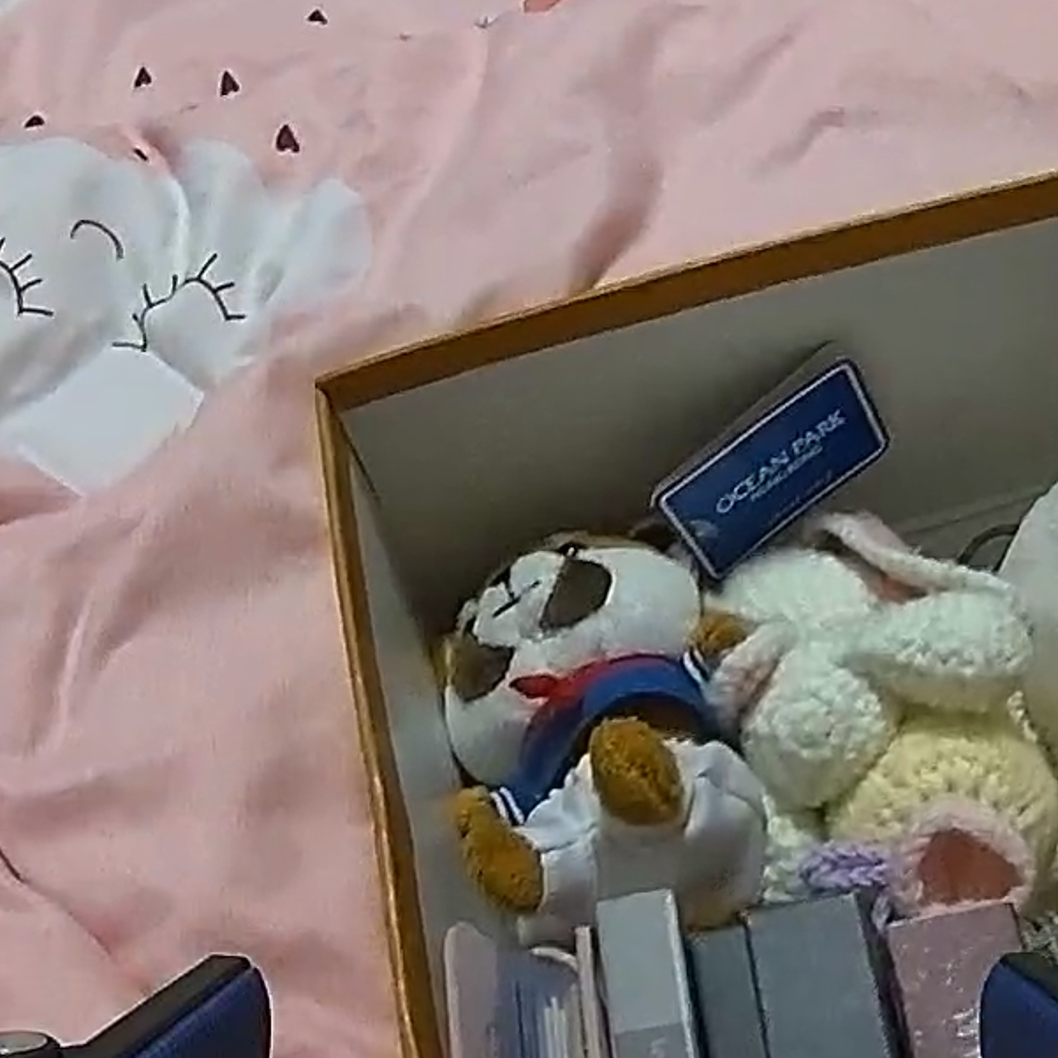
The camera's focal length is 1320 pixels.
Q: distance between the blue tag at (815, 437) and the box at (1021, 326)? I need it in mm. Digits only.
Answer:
63
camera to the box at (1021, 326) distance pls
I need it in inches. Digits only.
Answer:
12.8
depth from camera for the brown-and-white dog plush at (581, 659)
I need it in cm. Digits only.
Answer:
29.8
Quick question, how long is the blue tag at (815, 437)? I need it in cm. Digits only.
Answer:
6.0
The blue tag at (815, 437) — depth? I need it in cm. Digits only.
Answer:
33.0
